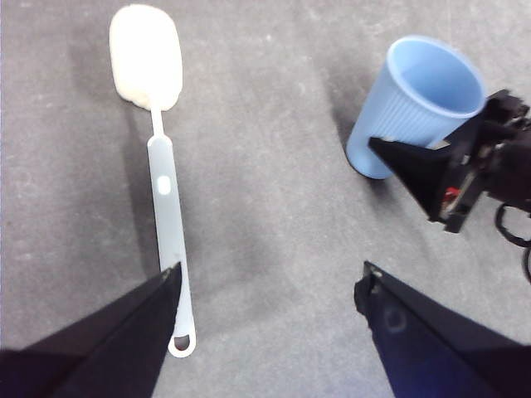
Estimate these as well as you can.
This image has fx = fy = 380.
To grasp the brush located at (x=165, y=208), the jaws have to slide left.
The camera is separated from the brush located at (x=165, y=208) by 28 cm.
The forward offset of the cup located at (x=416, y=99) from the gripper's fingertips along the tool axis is 17 cm.
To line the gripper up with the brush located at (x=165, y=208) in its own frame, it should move 8 cm to the left and 3 cm down.
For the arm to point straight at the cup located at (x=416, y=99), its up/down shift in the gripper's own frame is 4 cm up.
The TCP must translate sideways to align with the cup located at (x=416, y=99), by 11 cm to the right.
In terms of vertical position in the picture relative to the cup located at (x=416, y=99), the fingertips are further down.
